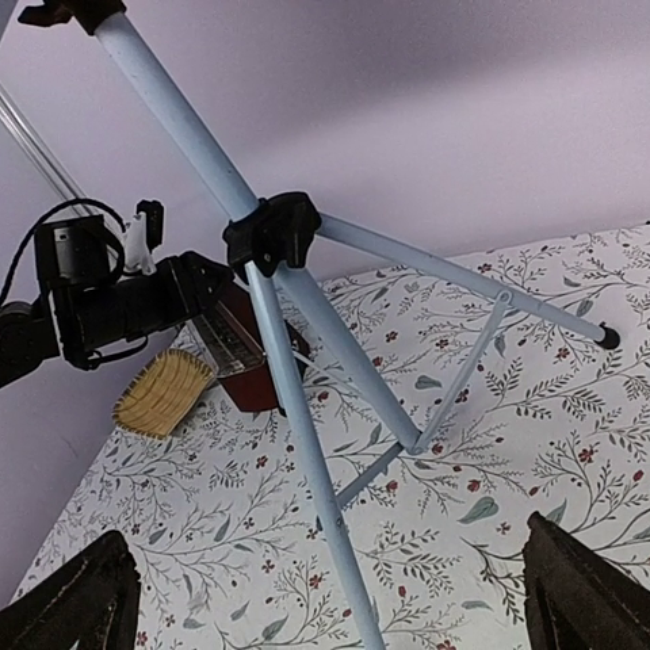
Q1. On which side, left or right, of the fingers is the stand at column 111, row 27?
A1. The answer is left.

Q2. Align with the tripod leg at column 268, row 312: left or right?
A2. Going by the photo, left.

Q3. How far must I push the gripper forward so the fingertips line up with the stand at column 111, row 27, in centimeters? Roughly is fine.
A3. It's 16 centimeters.

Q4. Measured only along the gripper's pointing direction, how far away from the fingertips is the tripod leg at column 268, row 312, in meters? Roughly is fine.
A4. About 0.16 meters along the axis.

